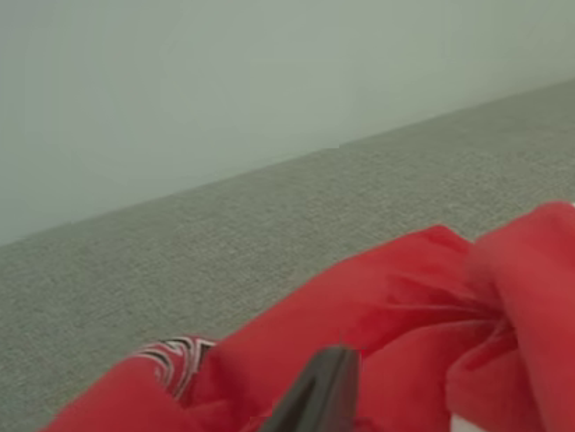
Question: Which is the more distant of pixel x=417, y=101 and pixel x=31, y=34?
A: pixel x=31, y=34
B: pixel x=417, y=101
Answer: B

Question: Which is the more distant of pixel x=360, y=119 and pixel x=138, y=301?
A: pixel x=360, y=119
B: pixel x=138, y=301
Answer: A

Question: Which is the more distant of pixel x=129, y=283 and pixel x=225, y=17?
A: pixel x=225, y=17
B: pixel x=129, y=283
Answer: A

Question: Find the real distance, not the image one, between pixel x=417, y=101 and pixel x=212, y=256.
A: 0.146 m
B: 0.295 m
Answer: B

